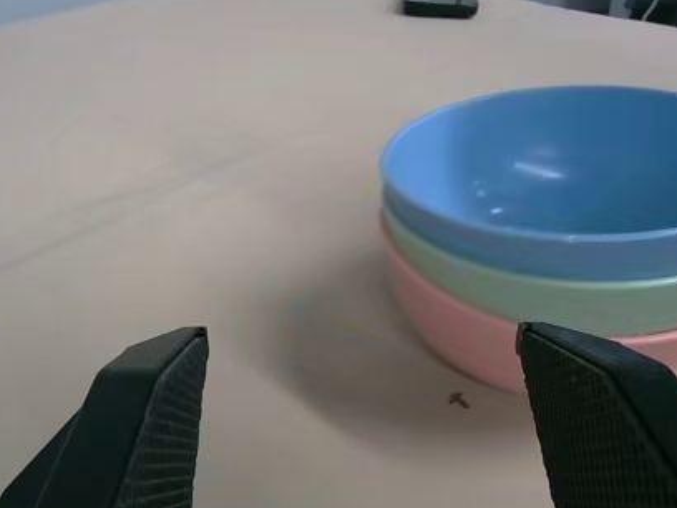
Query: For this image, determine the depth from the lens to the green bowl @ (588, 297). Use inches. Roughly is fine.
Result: 8 in.
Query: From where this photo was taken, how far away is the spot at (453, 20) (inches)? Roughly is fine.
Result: 30 in.
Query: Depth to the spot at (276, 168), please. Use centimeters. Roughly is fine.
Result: 43 cm.
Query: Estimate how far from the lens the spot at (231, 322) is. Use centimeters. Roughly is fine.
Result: 30 cm.
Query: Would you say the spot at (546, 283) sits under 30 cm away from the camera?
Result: Yep.
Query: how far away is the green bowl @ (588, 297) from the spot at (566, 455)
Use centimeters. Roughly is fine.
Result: 14 cm.
